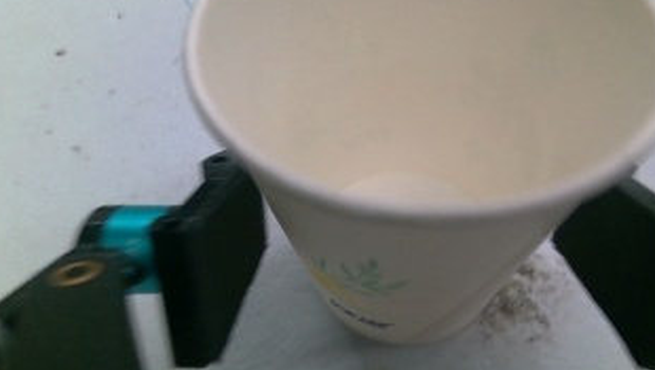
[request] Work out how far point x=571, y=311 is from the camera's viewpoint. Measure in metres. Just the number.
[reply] 0.119
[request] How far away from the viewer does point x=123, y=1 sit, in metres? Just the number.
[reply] 0.239
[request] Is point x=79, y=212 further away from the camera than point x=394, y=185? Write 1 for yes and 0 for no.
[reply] 1
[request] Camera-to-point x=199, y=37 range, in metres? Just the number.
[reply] 0.064
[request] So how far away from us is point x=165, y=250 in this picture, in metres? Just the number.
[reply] 0.071
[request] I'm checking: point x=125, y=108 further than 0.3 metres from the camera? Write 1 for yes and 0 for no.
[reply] 0
